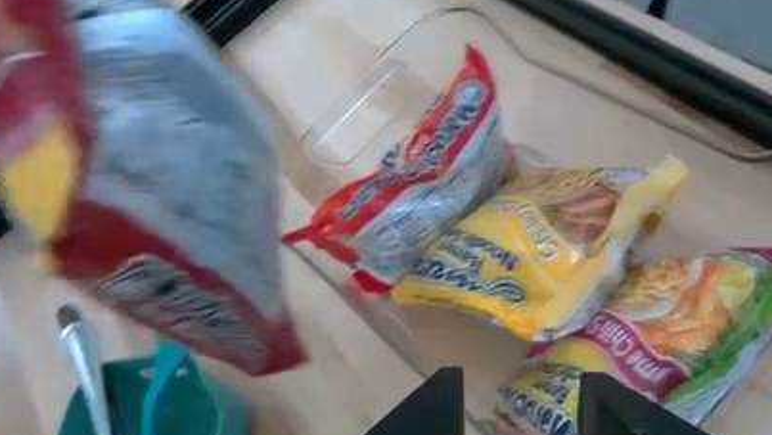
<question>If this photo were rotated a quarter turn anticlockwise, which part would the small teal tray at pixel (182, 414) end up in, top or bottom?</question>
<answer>Bottom</answer>
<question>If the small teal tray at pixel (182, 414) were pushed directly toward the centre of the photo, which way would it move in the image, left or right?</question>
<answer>Right</answer>
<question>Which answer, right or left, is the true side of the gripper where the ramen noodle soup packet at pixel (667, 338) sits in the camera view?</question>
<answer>Right</answer>
